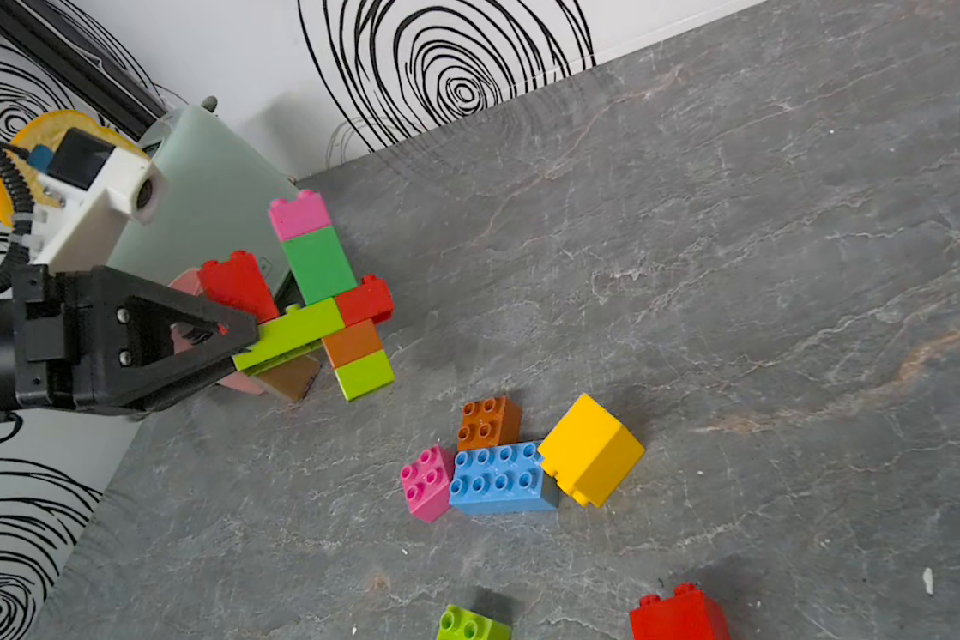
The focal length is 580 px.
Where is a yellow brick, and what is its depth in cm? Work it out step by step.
Position in the image: (588, 449)
Endpoints: (560, 488), (616, 420)
Span in the image = √((616 − 560)² + (488 − 420)²) = 88 px
Physical span ≈ 4.2 cm
Depth = focal length × physical span / span in the image = 580 × 4.2 / 88 = 27.7 cm
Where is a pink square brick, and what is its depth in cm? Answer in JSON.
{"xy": [429, 473], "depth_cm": 35.3}
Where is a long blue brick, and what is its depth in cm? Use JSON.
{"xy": [498, 485], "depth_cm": 32.1}
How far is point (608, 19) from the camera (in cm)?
48.2
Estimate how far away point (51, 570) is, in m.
0.668
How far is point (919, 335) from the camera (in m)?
0.260
